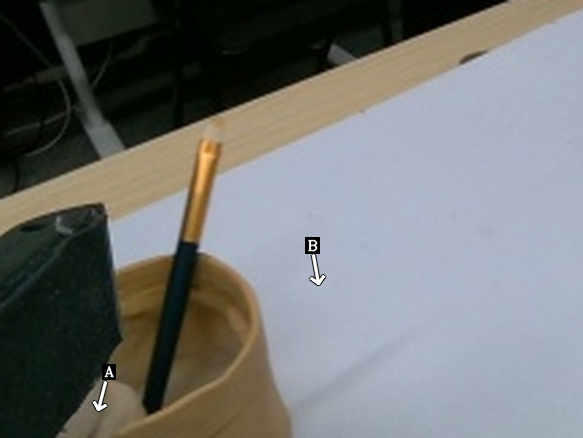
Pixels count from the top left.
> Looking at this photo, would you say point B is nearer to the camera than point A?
no
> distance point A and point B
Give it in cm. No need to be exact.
Somewhere around 16 cm.
